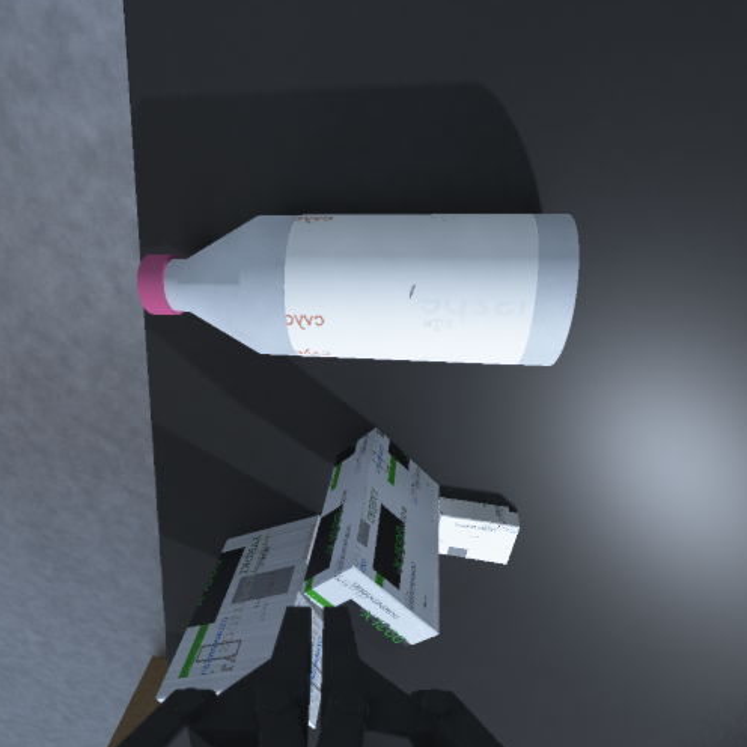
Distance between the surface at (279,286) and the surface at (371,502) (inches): 5.0
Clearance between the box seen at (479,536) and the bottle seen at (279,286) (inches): 5.0
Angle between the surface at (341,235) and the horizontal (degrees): 61
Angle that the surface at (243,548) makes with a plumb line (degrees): 0
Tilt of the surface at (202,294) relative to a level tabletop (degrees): 29
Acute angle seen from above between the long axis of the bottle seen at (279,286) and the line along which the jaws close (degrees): 3
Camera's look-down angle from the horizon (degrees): 60
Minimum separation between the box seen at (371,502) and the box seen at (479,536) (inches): 0.3
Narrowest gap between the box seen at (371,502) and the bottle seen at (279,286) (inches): 2.8
